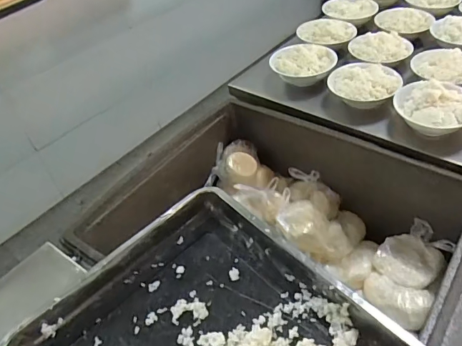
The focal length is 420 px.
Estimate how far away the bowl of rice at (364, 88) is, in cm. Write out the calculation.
Edges: (327, 84), (402, 84)
Real size: about 18.2 cm
Size in pixels = 402 - 327 = 75 px
Distance = focal length * real size / size in pixels = 420 * 18.2 / 75 = 101.9 cm
